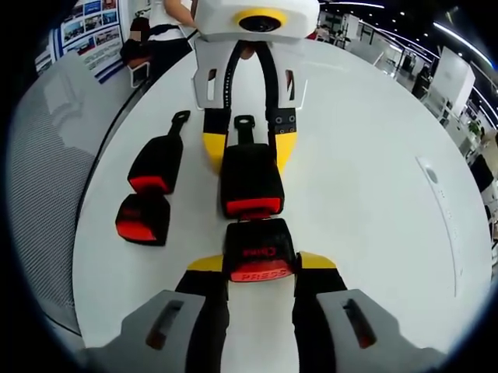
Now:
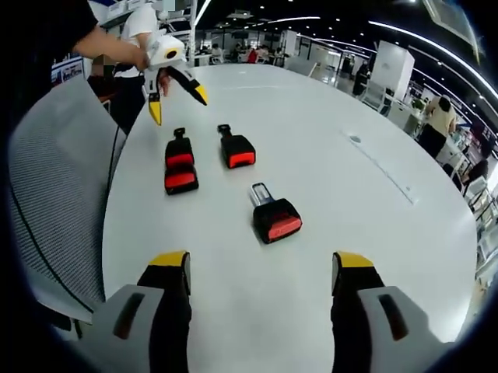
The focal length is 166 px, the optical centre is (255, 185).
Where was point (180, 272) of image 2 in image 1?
on the gripper
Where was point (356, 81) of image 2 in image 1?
[416, 82]
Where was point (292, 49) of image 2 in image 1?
[353, 34]
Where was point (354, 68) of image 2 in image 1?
[415, 69]
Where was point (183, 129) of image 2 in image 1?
[187, 113]
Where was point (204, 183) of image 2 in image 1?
[177, 235]
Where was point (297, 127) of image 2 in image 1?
[365, 135]
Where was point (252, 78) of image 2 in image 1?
[308, 53]
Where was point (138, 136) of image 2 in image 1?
[136, 118]
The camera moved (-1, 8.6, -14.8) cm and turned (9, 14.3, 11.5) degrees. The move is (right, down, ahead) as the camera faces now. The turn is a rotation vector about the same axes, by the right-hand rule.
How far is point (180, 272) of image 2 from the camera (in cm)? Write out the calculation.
Match in image 1: it moves with the camera, so can't triangulate
Estimated depth ≈ 7.7 cm
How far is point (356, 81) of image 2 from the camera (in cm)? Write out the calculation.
Match in image 1: (416, 82)
Lens distortion: too large to triangulate
Estimated depth ≈ 305.3 cm
